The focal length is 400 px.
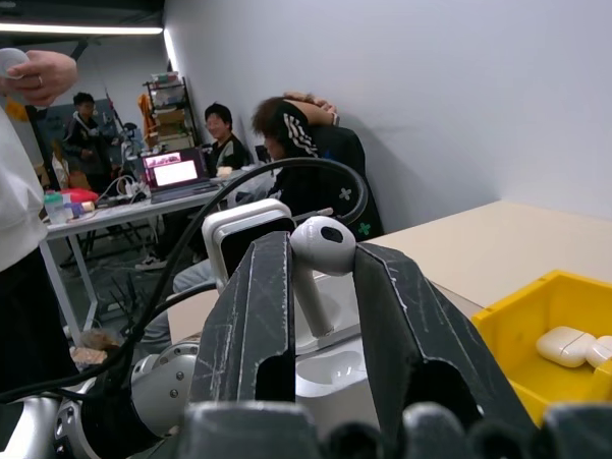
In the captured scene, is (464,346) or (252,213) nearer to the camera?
(464,346)

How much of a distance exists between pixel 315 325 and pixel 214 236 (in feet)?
0.304

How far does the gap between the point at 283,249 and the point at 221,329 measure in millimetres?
25

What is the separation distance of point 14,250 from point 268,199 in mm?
760

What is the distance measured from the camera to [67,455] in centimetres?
25.8

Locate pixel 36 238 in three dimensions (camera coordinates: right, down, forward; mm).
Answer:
(-543, 19, 785)

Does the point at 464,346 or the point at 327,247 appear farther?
the point at 327,247

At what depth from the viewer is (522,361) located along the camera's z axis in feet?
1.279

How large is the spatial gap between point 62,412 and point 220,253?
0.180m

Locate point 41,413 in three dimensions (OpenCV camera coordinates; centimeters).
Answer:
(-18.0, 12.6, 26.6)

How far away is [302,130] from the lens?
126.6 centimetres

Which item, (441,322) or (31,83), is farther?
(31,83)

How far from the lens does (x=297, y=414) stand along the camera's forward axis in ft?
0.155

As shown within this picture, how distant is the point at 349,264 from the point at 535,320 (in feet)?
1.203

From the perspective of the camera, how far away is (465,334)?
0.066m

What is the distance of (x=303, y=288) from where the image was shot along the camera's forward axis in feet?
0.355

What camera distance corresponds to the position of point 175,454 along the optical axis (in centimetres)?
4.6

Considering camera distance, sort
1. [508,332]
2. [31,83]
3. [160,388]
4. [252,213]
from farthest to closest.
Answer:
[31,83] > [508,332] > [160,388] > [252,213]

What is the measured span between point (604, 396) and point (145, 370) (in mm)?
321

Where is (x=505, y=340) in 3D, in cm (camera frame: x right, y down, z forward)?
(18.2, 10.1, 37.0)

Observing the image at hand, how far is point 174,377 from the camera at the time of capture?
258 mm

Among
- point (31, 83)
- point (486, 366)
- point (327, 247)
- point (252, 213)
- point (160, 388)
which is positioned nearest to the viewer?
point (486, 366)

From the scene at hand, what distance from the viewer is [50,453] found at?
255 millimetres
